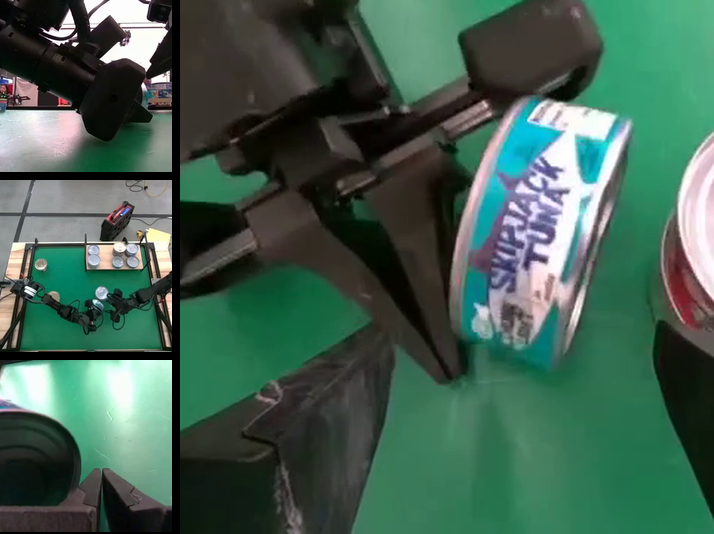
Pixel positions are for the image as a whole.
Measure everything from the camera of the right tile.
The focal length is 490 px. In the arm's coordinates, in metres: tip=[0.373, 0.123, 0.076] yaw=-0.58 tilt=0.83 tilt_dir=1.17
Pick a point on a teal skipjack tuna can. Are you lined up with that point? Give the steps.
Teal skipjack tuna can: at (535, 244)
Spot straight below the gripper: (559, 407)
Offset right in the image: about 0.001 m
Offset up in the image: about 0.028 m
Image right, in the arm's axes = (cos(yaw), sin(yaw)) = (cos(-0.58), sin(-0.58)) = (0.836, -0.548)
Image up, in the arm's axes = (-sin(yaw), cos(yaw)) = (0.548, 0.836)
Move = offset right * image right + offset up * image up = 0.001 * (0.836, -0.548) + 0.028 * (0.548, 0.836) = (0.016, 0.023) m
Goal = tip + move = (0.373, 0.123) + (0.016, 0.023) = (0.389, 0.146) m
Distance to move = sqrt(0.016^2 + 0.023^2) = 0.028 m
Lined up (within 0.02 m)? 0.028 >= 0.02, so no
